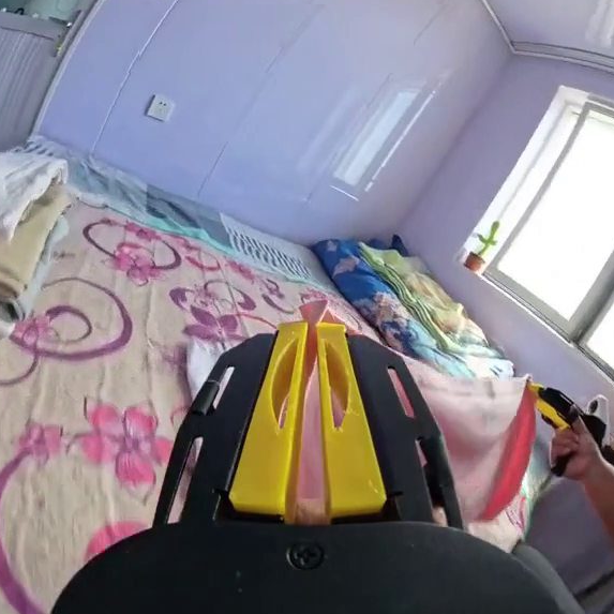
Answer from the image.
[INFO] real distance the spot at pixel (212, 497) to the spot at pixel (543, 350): 1.74 m
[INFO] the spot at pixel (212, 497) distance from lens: 0.06 m
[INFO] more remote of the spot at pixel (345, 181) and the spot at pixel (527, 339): The spot at pixel (345, 181)
